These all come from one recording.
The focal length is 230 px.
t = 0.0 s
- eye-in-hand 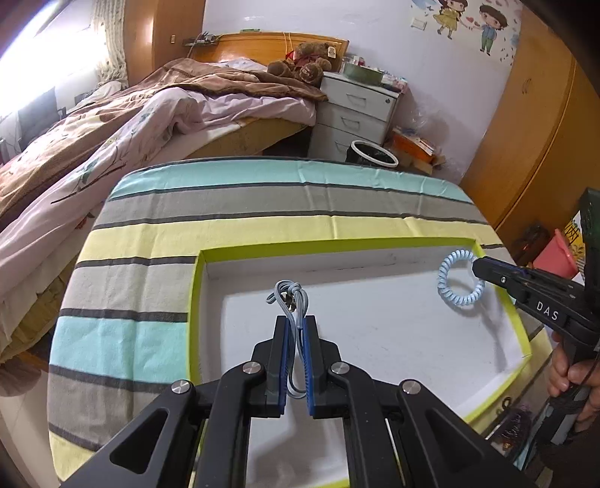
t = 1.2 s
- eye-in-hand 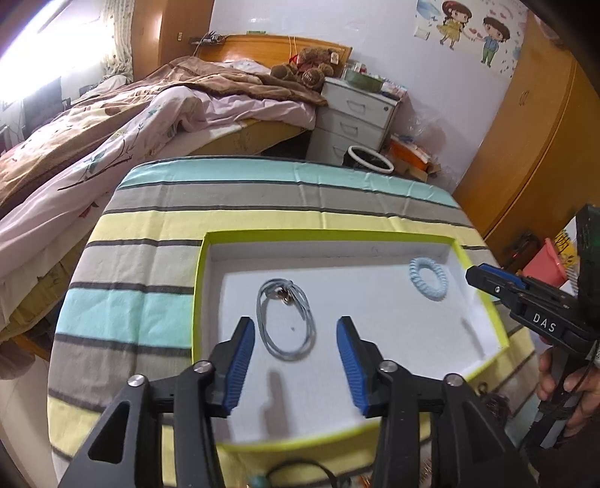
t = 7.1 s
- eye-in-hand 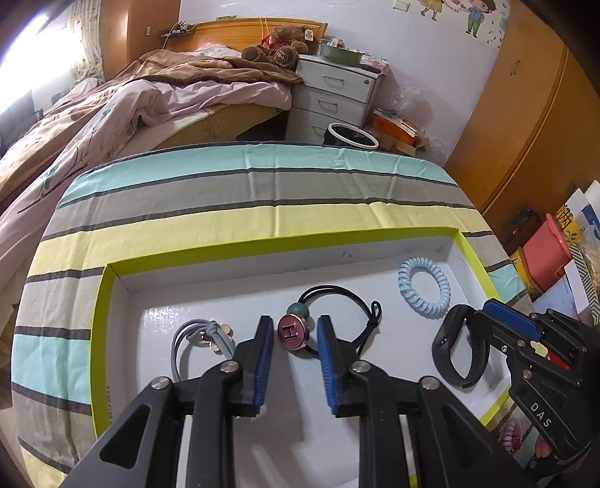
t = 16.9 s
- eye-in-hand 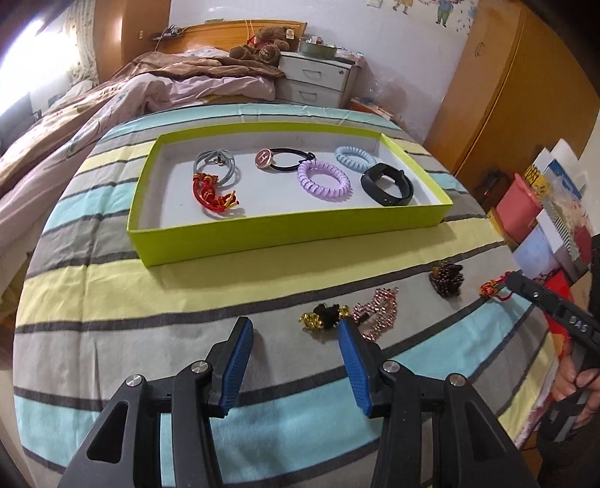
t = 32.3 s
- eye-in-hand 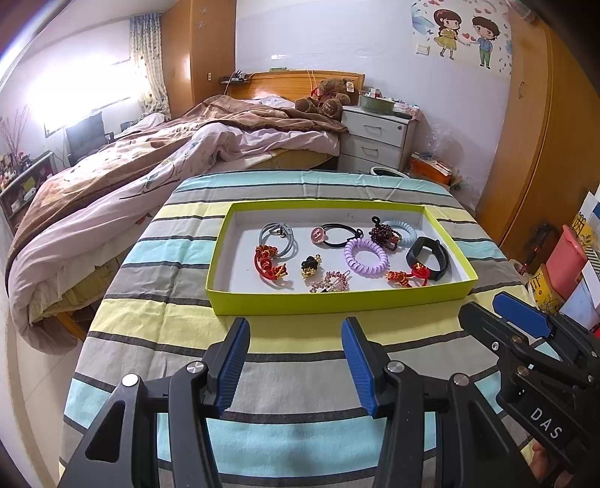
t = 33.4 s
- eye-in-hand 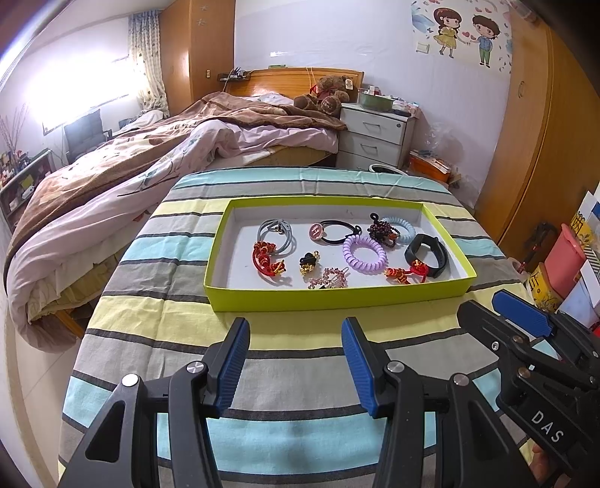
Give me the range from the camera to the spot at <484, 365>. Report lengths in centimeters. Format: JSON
{"answer_cm": 15.7}
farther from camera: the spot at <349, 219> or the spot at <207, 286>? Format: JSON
{"answer": "spot at <349, 219>"}
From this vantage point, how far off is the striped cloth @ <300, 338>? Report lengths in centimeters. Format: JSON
{"answer_cm": 18.8}
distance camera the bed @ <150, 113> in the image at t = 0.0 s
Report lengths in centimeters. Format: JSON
{"answer_cm": 39.0}
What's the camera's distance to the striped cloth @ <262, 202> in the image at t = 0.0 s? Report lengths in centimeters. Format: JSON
{"answer_cm": 23.2}
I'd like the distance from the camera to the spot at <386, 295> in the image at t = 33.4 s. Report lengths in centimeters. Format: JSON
{"answer_cm": 19.8}
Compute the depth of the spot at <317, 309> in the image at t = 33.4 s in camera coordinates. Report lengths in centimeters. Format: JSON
{"answer_cm": 20.7}
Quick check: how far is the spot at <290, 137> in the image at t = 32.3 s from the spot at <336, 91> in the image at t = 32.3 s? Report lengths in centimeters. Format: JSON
{"answer_cm": 66.7}
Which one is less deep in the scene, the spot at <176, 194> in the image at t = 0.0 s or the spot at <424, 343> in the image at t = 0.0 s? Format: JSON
{"answer": "spot at <424, 343> in the image at t = 0.0 s"}
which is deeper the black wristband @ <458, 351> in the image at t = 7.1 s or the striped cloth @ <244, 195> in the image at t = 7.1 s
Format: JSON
{"answer": "striped cloth"}
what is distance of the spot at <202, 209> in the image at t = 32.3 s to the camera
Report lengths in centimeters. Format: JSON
{"answer_cm": 33.5}
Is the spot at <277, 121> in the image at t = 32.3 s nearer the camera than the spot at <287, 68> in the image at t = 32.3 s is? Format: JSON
{"answer": true}
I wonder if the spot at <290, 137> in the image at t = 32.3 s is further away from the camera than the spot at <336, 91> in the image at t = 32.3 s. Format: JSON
{"answer": false}
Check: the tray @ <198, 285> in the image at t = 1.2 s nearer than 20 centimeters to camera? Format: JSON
{"answer": true}
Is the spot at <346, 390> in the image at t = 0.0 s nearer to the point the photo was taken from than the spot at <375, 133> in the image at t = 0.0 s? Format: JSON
{"answer": true}
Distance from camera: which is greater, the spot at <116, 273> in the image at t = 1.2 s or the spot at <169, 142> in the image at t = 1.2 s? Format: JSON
{"answer": "spot at <169, 142> in the image at t = 1.2 s"}
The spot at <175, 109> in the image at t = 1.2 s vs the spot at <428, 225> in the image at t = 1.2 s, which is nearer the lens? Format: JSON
{"answer": "spot at <428, 225> in the image at t = 1.2 s"}
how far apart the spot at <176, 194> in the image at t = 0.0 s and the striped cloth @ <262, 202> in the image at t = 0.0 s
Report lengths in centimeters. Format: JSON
{"answer_cm": 10.0}
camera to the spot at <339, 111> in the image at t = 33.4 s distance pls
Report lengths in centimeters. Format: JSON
{"answer_cm": 112.4}
